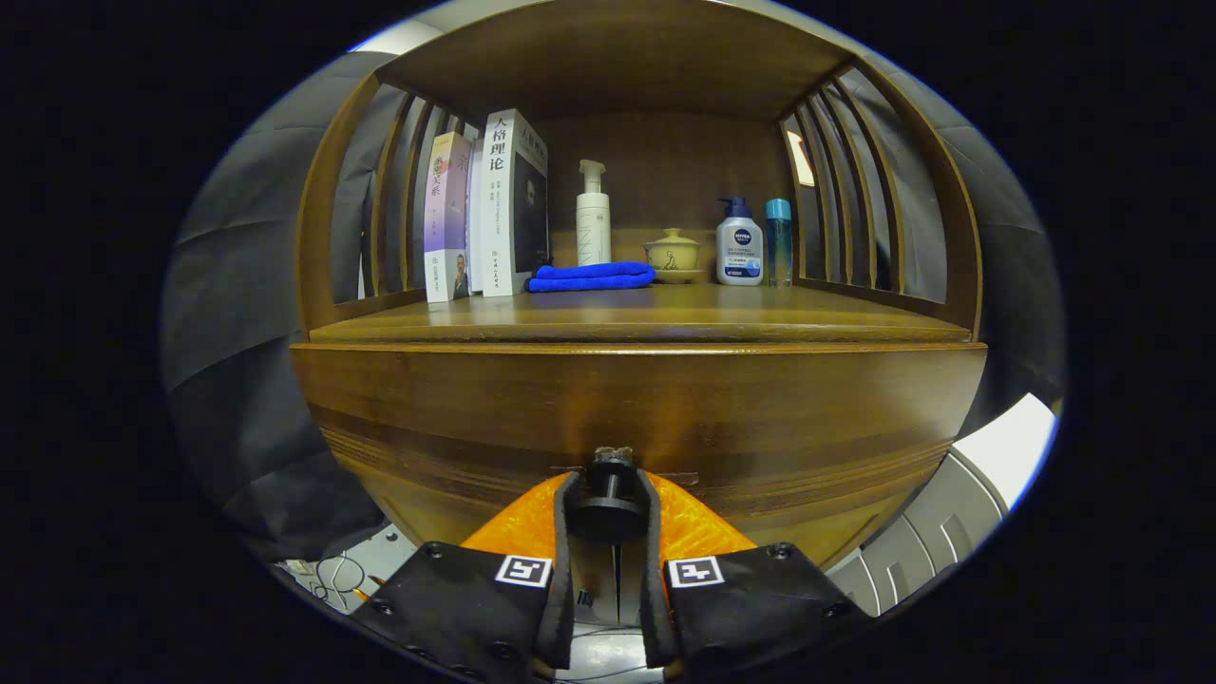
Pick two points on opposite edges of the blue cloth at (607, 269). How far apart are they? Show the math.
Real size ≈ 12.6 cm
Edges: (536, 273), (650, 267)
Size in pixels = sqrt((650 - 536)^2 + (273 - 267)^2) = 114 px
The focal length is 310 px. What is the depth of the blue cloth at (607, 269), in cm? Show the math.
Depth = focal length * real size / size in pixels = 310 * 12.6 / 114 = 34.3 cm
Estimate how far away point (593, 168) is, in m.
0.332
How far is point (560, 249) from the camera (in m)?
0.458
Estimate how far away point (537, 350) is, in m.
0.144
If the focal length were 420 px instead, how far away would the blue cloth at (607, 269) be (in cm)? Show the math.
Depth = focal length * real size / size in pixels = 420 * 12.6 / 114 = 46.4 cm
